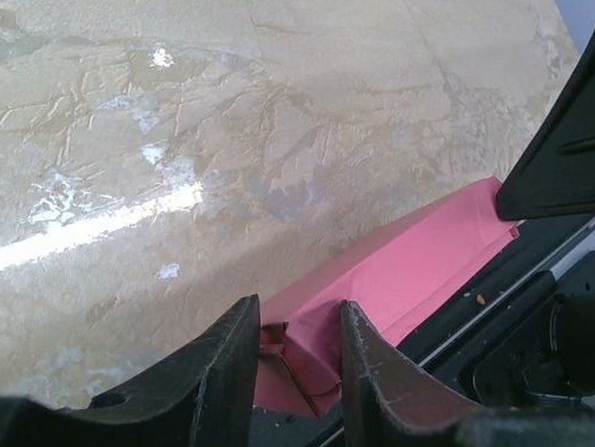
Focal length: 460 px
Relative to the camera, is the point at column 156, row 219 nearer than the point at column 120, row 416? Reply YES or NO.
NO.
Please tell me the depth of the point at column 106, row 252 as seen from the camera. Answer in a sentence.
The point at column 106, row 252 is at a depth of 19.1 centimetres.
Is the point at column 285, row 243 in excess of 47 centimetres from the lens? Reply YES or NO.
NO.
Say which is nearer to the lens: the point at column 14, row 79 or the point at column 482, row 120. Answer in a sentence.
When the point at column 14, row 79 and the point at column 482, row 120 are compared by distance to the camera, the closer is the point at column 14, row 79.
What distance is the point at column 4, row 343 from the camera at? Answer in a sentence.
The depth of the point at column 4, row 343 is 16.7 centimetres.
